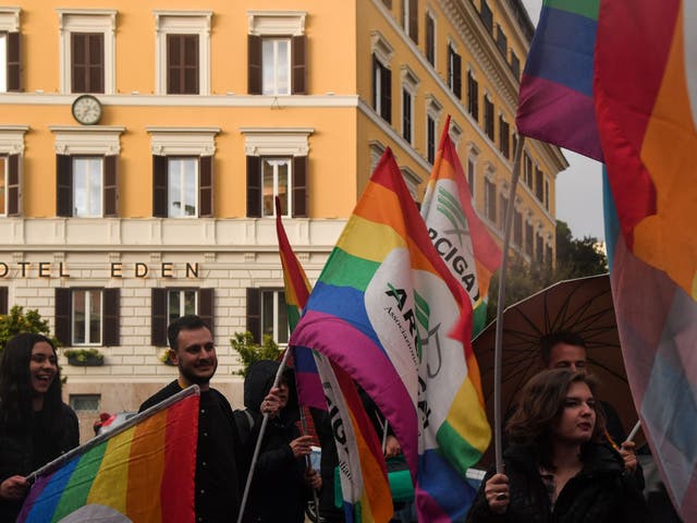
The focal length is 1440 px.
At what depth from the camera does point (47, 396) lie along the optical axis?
6082 mm

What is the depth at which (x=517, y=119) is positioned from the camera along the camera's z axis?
4.48 m

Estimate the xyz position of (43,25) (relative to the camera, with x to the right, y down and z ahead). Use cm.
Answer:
(-675, -521, 3184)

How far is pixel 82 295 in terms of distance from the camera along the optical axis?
103ft

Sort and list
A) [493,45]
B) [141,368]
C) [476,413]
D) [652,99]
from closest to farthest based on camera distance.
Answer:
1. [652,99]
2. [476,413]
3. [141,368]
4. [493,45]

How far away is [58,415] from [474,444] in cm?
175

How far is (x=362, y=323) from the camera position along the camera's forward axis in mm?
6254

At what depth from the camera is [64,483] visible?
523cm

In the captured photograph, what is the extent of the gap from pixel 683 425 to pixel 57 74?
29.1 m

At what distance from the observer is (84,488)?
518cm

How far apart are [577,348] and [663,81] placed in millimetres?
1791

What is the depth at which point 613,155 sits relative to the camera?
414cm

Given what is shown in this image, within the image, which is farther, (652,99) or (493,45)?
(493,45)

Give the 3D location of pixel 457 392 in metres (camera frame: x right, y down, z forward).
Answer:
(0.47, 0.56, 6.14)

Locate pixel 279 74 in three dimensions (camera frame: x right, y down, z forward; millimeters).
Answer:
(-1560, -4212, 32500)

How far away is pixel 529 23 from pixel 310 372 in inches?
2206

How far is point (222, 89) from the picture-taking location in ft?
105

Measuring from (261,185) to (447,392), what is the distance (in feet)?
84.7

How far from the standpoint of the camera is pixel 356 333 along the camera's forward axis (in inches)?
245

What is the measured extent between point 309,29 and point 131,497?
2799 centimetres

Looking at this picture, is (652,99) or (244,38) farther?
(244,38)

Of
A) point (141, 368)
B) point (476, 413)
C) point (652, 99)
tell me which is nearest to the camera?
point (652, 99)

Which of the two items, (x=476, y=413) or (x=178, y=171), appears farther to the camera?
(x=178, y=171)
